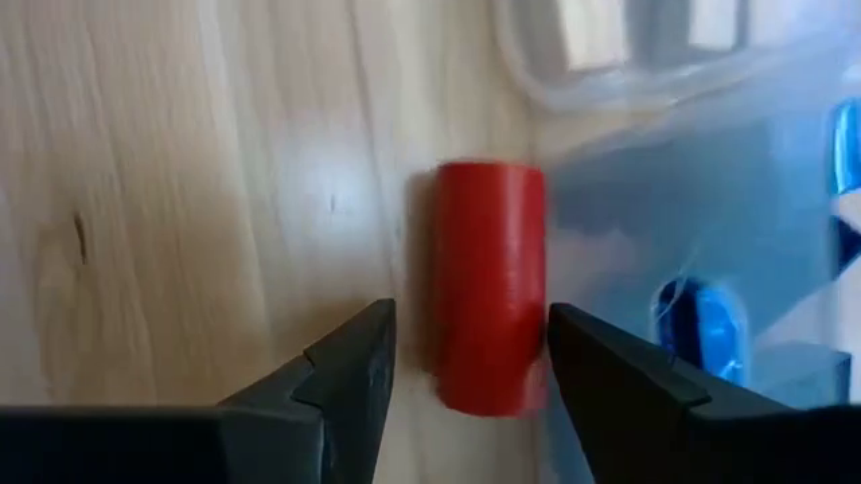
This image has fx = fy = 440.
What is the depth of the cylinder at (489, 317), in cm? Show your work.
Physical span ~ 6.1 cm
Edge pixels: (489, 163), (489, 416)
Apparent span = 416 - 163 = 253 px
Depth = focal length * physical span / apparent span = 440 * 6.1 / 253 = 10.6 cm
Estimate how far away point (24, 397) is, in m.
0.089
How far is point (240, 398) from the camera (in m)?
0.061
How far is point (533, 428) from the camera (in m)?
0.142
